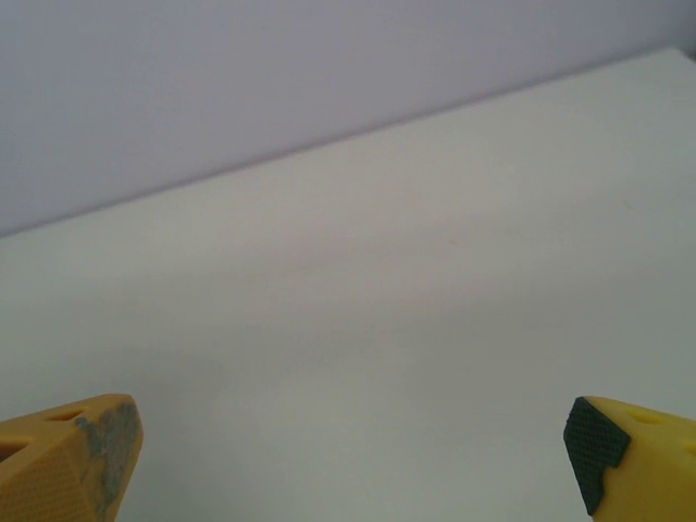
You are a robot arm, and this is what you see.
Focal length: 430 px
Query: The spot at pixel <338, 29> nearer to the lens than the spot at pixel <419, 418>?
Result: Nope
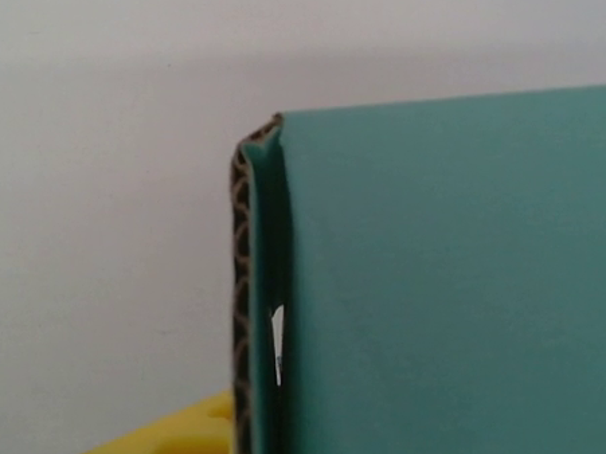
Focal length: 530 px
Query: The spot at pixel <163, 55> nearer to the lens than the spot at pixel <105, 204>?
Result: Nope
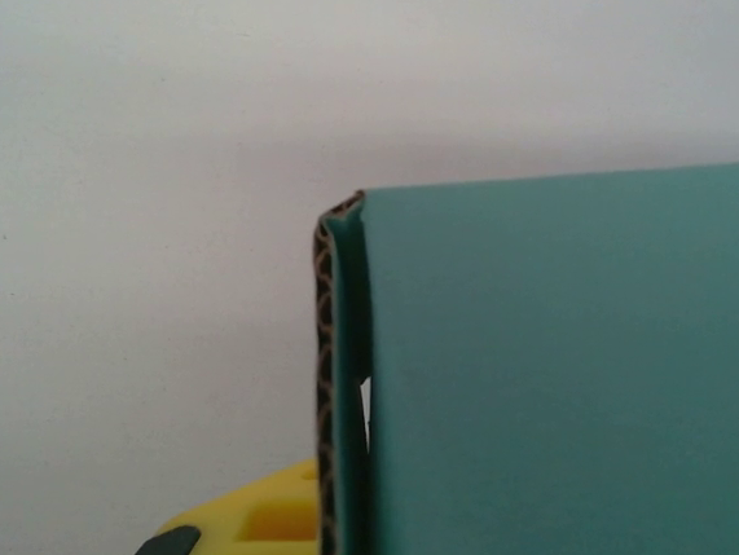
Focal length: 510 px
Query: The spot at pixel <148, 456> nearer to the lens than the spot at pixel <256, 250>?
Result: Yep
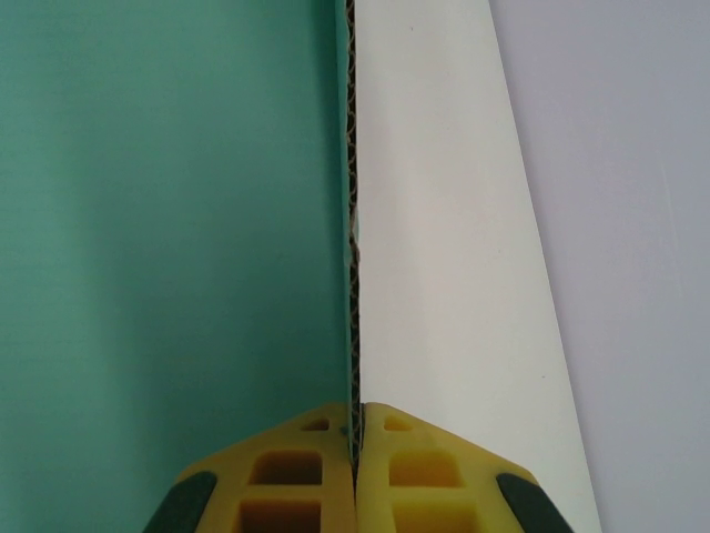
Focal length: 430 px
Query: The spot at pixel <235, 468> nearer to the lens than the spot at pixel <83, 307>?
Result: Yep
